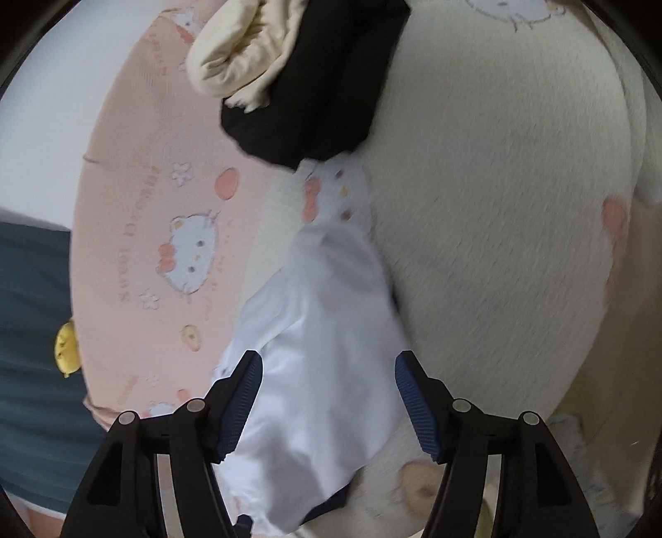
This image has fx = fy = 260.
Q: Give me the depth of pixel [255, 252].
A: 0.341 m.
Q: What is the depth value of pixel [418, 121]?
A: 0.147 m.
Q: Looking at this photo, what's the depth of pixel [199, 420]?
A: 0.065 m.
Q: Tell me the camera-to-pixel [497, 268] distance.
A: 0.109 m.
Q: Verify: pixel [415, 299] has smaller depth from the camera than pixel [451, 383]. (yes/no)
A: No.
